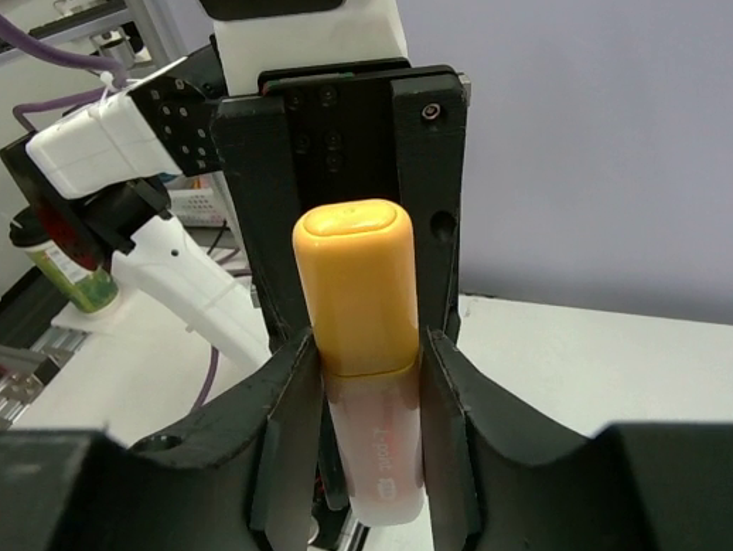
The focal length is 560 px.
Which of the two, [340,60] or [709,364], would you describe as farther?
[709,364]

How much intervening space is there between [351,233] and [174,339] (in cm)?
74.3

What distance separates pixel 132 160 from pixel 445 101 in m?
0.267

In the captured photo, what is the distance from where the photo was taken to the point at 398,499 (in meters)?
0.156

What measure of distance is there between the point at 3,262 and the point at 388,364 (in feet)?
9.019

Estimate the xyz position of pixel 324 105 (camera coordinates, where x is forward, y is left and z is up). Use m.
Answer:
(0.166, 0.012, 0.051)

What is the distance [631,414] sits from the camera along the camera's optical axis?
0.571 m

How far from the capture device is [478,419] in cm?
8.1

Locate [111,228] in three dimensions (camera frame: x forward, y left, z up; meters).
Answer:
(0.466, 0.214, 0.039)

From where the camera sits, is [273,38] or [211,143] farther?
[211,143]

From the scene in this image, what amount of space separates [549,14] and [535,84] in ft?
0.225

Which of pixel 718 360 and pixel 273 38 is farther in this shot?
pixel 718 360

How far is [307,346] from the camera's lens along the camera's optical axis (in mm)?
124

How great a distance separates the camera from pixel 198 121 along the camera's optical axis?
28.0cm

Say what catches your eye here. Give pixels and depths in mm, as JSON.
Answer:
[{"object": "marker", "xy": [358, 289], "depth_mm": 115}]

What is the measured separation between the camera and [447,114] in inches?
6.29

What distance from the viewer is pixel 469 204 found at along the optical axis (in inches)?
26.54

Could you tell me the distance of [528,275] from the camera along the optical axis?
0.722 metres
